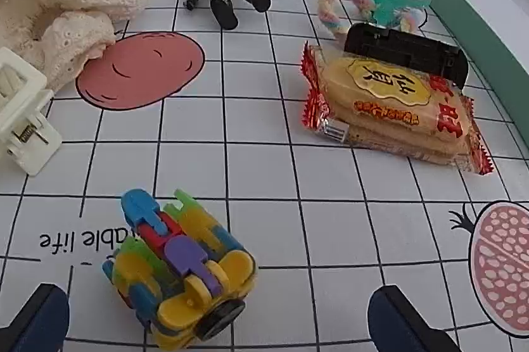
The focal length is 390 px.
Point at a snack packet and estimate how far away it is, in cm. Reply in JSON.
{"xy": [363, 101], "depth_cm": 15.7}
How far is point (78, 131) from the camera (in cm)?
17.5
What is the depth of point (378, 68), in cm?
16.7
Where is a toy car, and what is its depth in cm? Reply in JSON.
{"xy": [180, 270], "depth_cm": 9.8}
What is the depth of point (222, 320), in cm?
10.9
